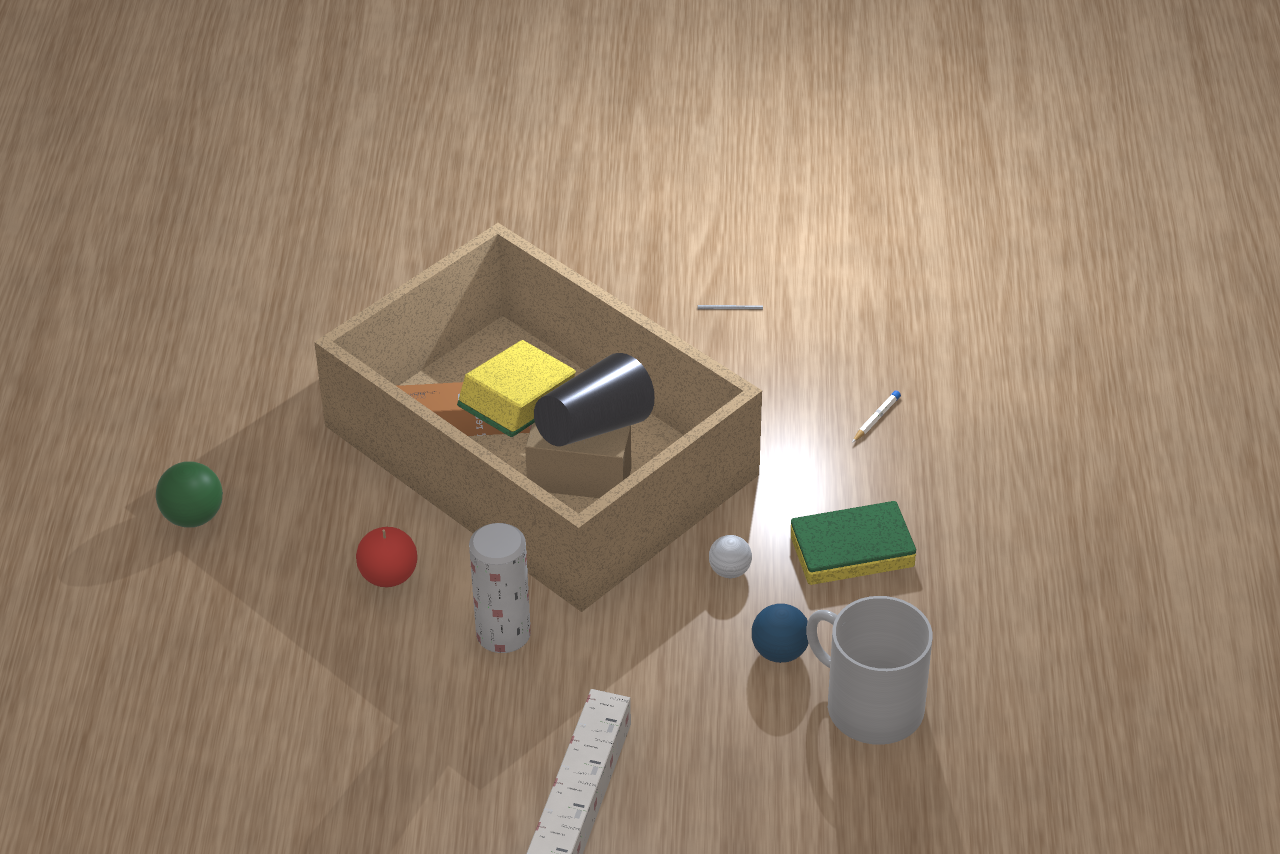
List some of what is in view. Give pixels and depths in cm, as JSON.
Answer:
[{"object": "sponge", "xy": [852, 542], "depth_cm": 259.4}]

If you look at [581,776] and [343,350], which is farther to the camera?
[343,350]

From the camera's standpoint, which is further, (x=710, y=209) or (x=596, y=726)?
(x=710, y=209)

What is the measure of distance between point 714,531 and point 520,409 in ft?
0.762

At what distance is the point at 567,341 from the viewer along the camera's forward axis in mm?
2804

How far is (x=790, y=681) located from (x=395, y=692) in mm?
376

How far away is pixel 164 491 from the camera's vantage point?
261.1 centimetres

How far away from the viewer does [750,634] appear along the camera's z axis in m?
2.542

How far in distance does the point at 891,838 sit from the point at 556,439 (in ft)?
1.733

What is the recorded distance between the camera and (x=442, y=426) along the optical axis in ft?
8.467

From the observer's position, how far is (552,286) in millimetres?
2767

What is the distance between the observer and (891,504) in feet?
8.632

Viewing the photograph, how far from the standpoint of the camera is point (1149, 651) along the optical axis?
2.523 meters

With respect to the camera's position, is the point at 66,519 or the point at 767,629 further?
the point at 66,519

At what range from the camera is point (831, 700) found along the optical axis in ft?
8.040

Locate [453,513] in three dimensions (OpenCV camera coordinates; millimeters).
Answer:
(-189, 87, 2649)

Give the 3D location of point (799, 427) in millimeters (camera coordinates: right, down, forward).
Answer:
(167, 1, 2747)

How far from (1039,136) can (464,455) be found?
0.912 metres
